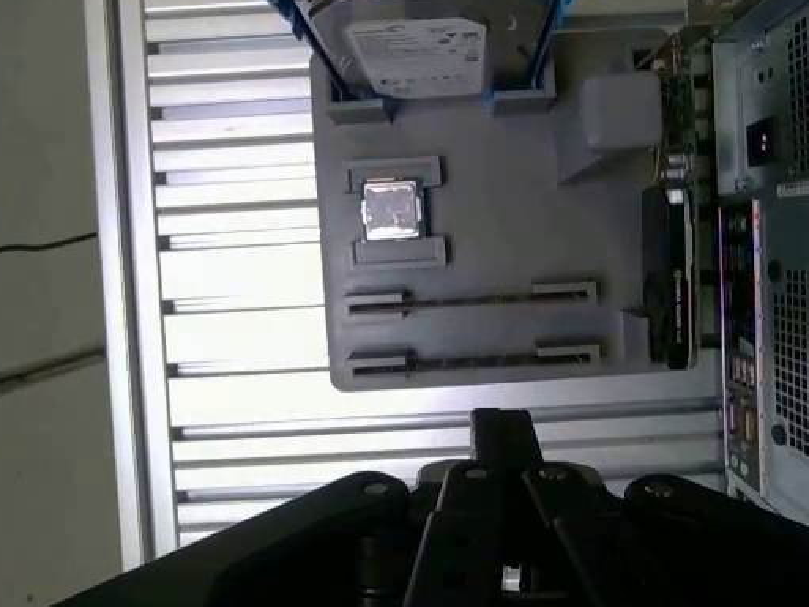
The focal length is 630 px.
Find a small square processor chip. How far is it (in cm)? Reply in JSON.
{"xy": [390, 210], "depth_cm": 35.9}
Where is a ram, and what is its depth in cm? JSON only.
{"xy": [472, 298], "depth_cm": 37.0}
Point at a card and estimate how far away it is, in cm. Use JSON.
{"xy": [669, 281], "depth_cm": 30.4}
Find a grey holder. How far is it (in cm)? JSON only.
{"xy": [488, 194], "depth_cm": 36.9}
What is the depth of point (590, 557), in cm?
8.4
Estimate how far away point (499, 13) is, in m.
0.25
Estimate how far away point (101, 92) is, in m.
0.38
